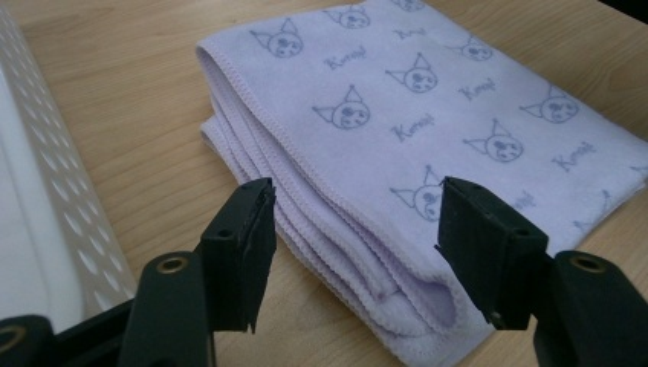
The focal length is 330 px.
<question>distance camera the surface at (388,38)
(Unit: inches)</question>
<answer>8.0 inches</answer>
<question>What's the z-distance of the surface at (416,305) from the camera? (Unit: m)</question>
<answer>0.118 metres</answer>
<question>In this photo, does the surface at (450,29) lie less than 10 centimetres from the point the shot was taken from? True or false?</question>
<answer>false</answer>
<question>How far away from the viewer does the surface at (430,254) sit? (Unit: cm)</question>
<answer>12.8 centimetres</answer>
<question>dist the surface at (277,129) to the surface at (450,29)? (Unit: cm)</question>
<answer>14.7 centimetres</answer>
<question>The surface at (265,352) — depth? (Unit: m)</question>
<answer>0.133 metres</answer>
